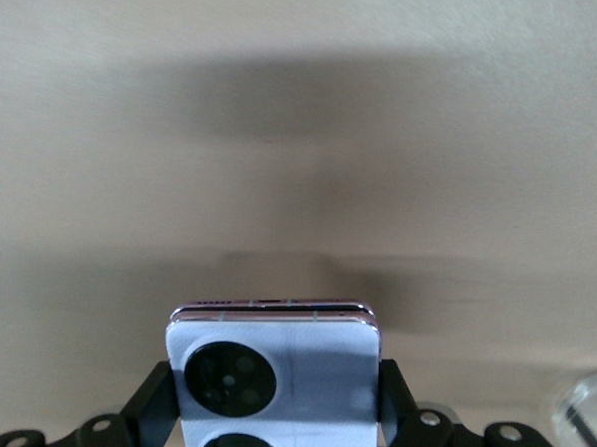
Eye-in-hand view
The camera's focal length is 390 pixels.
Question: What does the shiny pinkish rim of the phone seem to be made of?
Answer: It seems to be made of polished metal.

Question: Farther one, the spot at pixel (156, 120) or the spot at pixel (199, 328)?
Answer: The spot at pixel (156, 120)

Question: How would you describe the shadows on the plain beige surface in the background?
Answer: They are soft, blurry-edged shadows.

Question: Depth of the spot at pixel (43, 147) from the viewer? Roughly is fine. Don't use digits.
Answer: Twenty centimetres

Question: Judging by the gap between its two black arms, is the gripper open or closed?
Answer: Open

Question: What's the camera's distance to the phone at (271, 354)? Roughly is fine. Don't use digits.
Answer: Thirteen centimetres

